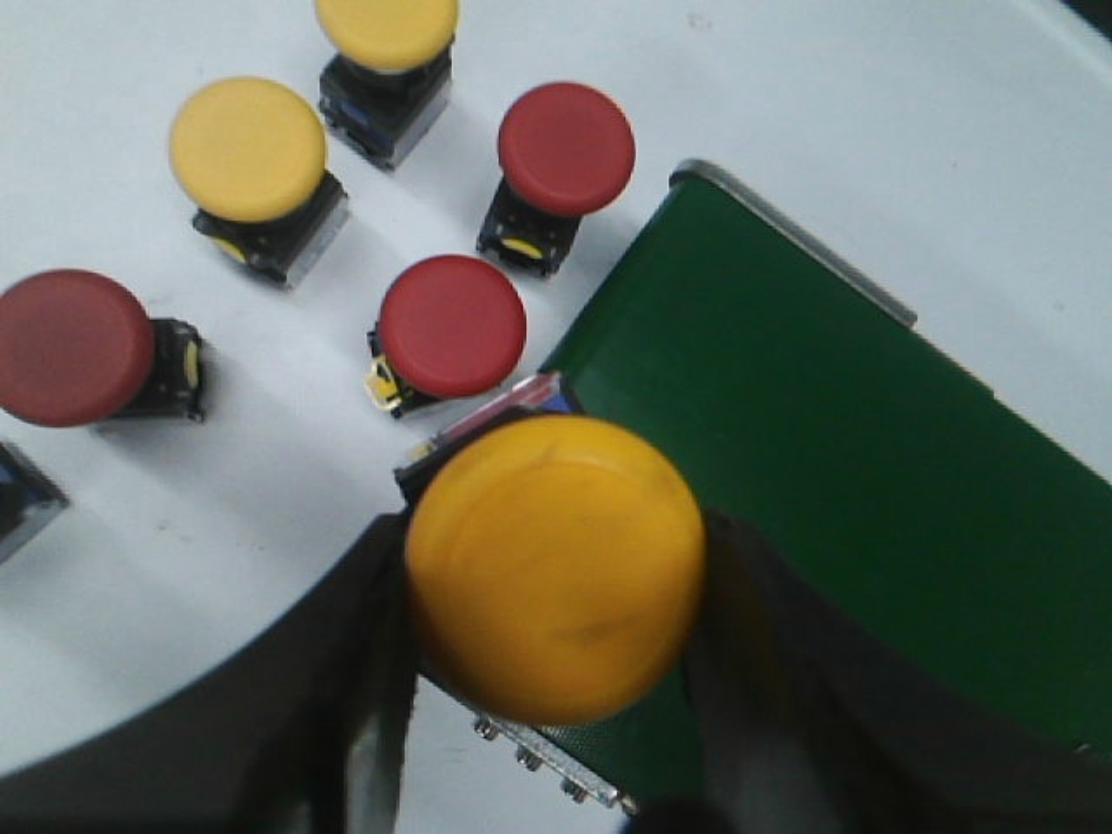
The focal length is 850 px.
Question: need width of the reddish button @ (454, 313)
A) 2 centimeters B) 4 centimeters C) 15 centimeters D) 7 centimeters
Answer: B

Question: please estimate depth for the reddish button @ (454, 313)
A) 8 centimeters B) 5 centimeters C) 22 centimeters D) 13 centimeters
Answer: C

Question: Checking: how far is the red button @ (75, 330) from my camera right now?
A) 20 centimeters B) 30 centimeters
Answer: A

